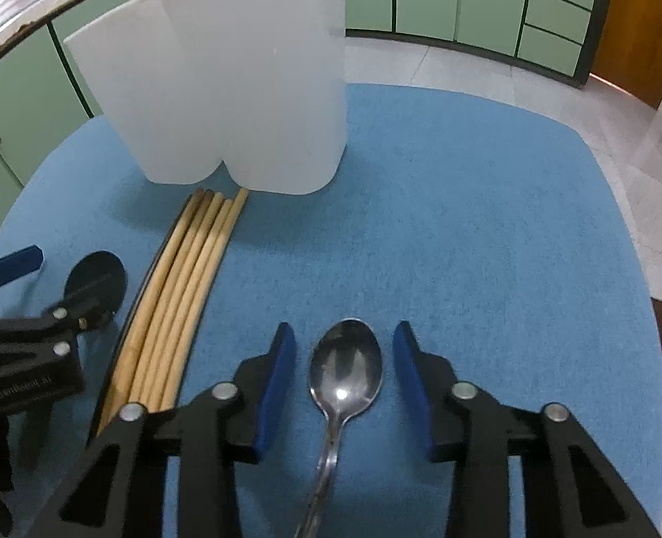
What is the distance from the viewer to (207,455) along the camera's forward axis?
59 millimetres

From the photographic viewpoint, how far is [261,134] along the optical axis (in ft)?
0.420

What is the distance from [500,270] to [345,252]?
0.082 metres

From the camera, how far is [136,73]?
102 millimetres

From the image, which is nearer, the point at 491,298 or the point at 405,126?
the point at 491,298

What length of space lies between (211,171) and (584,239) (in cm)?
23.4

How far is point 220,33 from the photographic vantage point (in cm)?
8.3

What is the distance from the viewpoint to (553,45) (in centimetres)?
106.2

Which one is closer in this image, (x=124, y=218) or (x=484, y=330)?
(x=484, y=330)

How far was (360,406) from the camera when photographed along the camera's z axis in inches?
4.63

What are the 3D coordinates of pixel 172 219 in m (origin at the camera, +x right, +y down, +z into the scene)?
(-0.103, -0.031, 0.185)

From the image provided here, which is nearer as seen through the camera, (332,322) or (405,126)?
(332,322)

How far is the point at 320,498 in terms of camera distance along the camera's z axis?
0.101 metres

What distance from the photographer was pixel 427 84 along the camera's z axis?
117.6 centimetres

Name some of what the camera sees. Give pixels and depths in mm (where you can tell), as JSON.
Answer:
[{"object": "black spoon", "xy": [95, 273]}, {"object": "white two-compartment utensil holder", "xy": [235, 87], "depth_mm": 106}, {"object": "steel spoon", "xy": [343, 382], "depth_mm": 122}, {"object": "blue mat", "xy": [472, 237], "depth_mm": 159}]

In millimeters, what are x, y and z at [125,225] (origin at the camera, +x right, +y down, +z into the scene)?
(-146, -29, 189)

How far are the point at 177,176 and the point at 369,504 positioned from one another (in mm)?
195

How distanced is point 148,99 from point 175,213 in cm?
8.4
